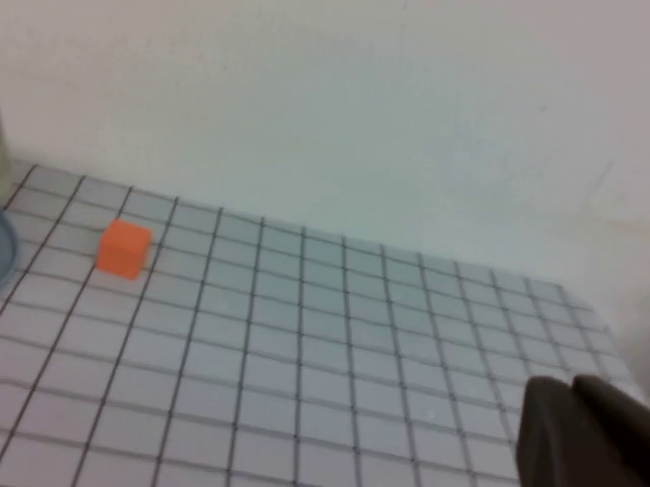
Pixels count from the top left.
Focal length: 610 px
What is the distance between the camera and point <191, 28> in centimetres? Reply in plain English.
Point <191, 28> lies at roughly 58.1 centimeters from the camera.
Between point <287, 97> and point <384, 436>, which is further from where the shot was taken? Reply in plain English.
Of point <384, 436> and point <287, 97>, the more distant from the viewpoint is point <287, 97>.
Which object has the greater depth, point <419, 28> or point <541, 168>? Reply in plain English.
Out of point <419, 28> and point <541, 168>, the one further from the camera is point <541, 168>.
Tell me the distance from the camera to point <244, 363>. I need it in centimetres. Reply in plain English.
The picture puts point <244, 363> at a depth of 53.1 centimeters.
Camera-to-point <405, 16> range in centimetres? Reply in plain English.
Relative to the camera, point <405, 16> sits at a depth of 58.4 centimeters.
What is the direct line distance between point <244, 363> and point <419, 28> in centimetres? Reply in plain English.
A straight line from point <244, 363> to point <419, 28> would be 35.6 centimeters long.
